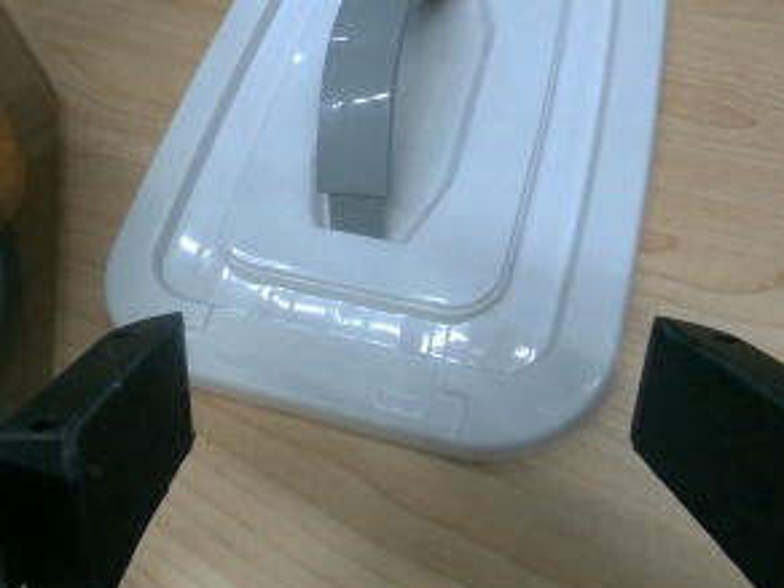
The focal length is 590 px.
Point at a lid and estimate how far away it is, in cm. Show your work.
Location: (417, 269)
Opposite edges: (148, 172), (634, 239)
Span in the image = sqrt((634 - 148)^2 + (239 - 172)^2) = 491 px
Real span ≈ 16.9 cm
Depth = focal length * real span / span in the image = 590 * 16.9 / 491 = 20.3 cm
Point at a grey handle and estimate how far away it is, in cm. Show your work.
Location: (369, 124)
Opposite edges: (321, 112), (390, 119)
Span in the image = sqrt((390 - 321)^2 + (119 - 112)^2) = 69 px
Real span ≈ 2.2 cm
Depth = focal length * real span / span in the image = 590 * 2.2 / 69 = 18.8 cm
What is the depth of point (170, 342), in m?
0.090
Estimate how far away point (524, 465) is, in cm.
16.8
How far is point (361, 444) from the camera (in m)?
0.177
